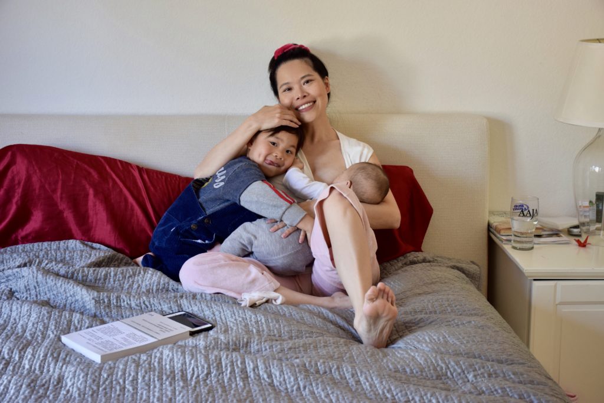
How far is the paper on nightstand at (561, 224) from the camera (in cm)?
232.8
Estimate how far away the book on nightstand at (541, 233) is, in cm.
222.1
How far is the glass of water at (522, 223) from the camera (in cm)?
208.4
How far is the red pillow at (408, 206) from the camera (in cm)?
221.7
